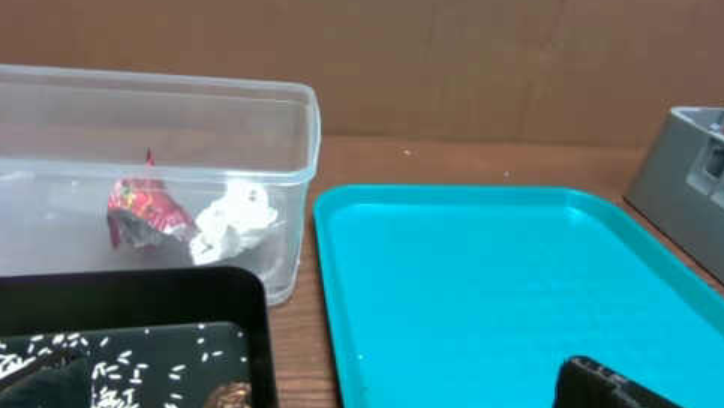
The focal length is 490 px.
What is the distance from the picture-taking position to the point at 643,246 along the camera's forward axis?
17.88 inches

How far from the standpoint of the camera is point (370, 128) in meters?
0.624

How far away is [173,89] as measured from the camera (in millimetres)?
422

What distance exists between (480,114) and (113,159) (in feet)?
1.437

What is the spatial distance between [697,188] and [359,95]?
35.8 cm

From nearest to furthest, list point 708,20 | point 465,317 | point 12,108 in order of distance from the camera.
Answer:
1. point 465,317
2. point 12,108
3. point 708,20

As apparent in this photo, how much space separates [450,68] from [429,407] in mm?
426

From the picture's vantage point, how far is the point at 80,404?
3.47 inches

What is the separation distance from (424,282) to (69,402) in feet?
1.031

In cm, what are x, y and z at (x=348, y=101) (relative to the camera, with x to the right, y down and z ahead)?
(-1.8, -12.6, 60.0)

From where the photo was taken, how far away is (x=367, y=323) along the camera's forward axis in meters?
0.336

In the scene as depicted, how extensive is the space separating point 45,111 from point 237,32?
0.218 m

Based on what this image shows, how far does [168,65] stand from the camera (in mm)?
545

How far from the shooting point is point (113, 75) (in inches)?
16.47

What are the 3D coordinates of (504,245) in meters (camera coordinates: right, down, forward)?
(0.125, 0.036, 0.441)

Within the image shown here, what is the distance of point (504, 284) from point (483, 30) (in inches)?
12.84

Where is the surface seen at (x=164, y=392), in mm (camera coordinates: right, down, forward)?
(-111, 106, 266)

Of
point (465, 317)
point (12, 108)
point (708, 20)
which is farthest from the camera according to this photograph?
point (708, 20)

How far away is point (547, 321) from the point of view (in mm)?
362

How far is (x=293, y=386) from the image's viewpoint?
0.286 m

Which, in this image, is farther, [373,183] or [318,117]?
[373,183]

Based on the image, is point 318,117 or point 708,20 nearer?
point 318,117

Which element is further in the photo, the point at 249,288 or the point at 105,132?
the point at 105,132
